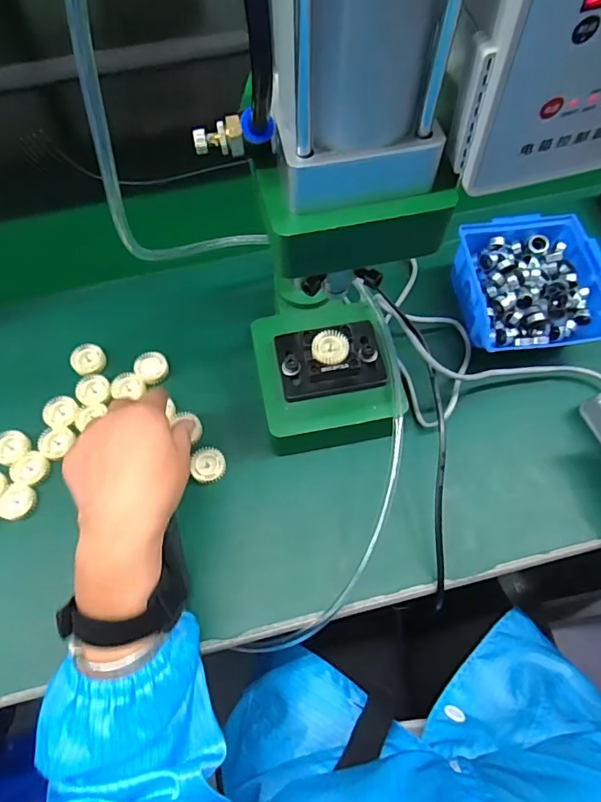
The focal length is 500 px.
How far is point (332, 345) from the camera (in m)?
0.435
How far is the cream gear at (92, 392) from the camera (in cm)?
49.3
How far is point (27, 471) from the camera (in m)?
0.454
